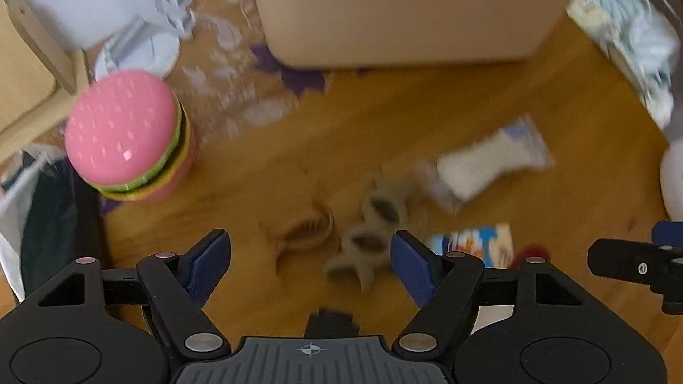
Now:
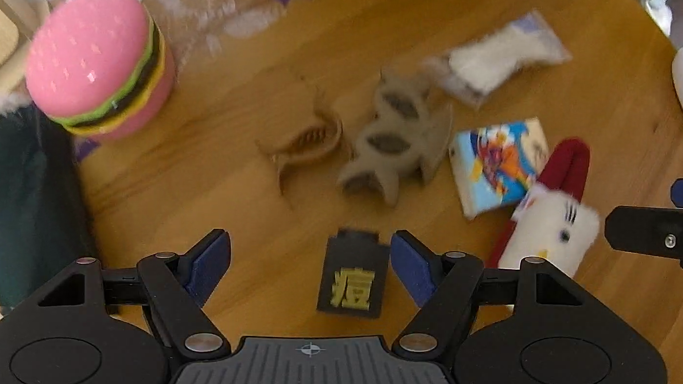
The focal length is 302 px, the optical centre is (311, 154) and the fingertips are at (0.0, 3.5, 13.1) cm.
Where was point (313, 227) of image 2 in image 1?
[299, 304]
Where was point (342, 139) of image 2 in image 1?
[333, 232]
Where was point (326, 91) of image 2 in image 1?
[325, 185]
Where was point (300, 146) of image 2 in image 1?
[297, 234]
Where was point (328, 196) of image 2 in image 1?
[315, 280]
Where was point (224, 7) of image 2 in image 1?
[244, 91]
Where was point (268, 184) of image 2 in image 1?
[266, 261]
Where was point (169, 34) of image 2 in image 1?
[193, 111]
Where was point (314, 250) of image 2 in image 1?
[297, 323]
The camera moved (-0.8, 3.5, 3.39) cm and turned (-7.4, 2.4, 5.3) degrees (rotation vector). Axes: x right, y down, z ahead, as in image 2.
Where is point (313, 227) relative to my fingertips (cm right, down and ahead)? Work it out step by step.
Same point in image 1: (299, 304)
Lens distortion: too large to triangulate
Depth ≈ 15.7 cm
Right of the camera = (x − centre x) × depth / focal length = (313 − 311) × 15.7 / 302 = 0.1 cm
Down from the camera = (y − centre y) × depth / focal length = (227 − 154) × 15.7 / 302 = 3.8 cm
Offset = (right, down, depth) − fingertips = (0.1, 3.8, 15.7) − (0.0, 3.5, 13.1) = (0.1, 0.3, 2.6) cm
Between the fingers? no
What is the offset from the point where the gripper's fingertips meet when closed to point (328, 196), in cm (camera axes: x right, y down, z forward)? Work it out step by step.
Same point in image 1: (315, 280)
Lens distortion: too large to triangulate
Depth ≈ 16.2 cm
Right of the camera = (x − centre x) × depth / focal length = (328 − 311) × 16.2 / 302 = 0.9 cm
Down from the camera = (y − centre y) × depth / focal length = (196 − 154) × 16.2 / 302 = 2.3 cm
Offset = (right, down, depth) − fingertips = (0.9, 2.3, 16.2) − (0.0, 3.5, 13.1) = (0.9, -1.2, 3.1) cm
Between the fingers? no
